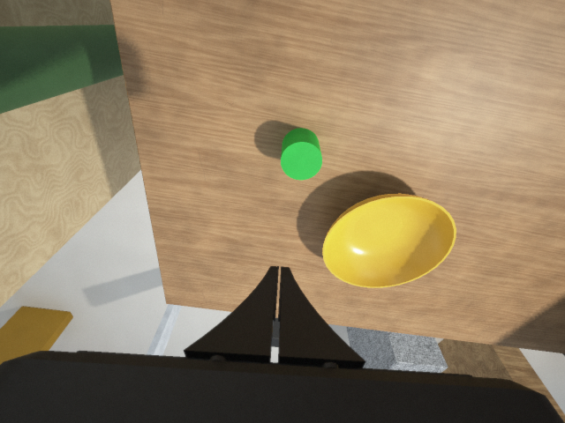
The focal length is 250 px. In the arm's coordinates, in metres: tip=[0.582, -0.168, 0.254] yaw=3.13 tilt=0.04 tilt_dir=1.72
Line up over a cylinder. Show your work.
Cylinder: at (301, 154)
Going straight down, the gripper lands at: (287, 128)
Gap right in the image ~ 0.018 m
Gap up in the image ~ -0.013 m
Image right, in the arm's axes = (cos(yaw), sin(yaw)) = (cos(3.13), sin(3.13)) = (-1.000, 0.012)
Image up, in the arm's axes = (-sin(yaw), cos(yaw)) = (-0.012, -1.000)
Move = gap right * image right + gap up * image up = 0.018 * (-1.000, 0.012) + (-0.013) * (-0.012, -1.000) = (-0.018, 0.013) m
Goal = tip + move = (0.582, -0.168) + (-0.018, 0.013) = (0.564, -0.155) m
Length of the move = sqrt((-0.018)**2 + 0.013**2) = 0.022 m
Lined up already (within 0.02 m)? 0.022 >= 0.02, so no
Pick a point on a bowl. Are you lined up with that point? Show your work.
Bowl: at (388, 241)
Going straight down, the gripper lands at: (287, 128)
Gap right in the image ~ 0.176 m
Gap up in the image ~ -0.171 m
Image right, in the arm's axes = (cos(yaw), sin(yaw)) = (cos(3.13), sin(3.13)) = (-1.000, 0.012)
Image up, in the arm's axes = (-sin(yaw), cos(yaw)) = (-0.012, -1.000)
Move = gap right * image right + gap up * image up = 0.176 * (-1.000, 0.012) + (-0.171) * (-0.012, -1.000) = (-0.174, 0.173) m
Goal = tip + move = (0.582, -0.168) + (-0.174, 0.173) = (0.408, 0.005) m
Length of the move = sqrt((-0.174)**2 + 0.173**2) = 0.245 m
Lined up (within 0.02 m)? 0.245 >= 0.02, so no
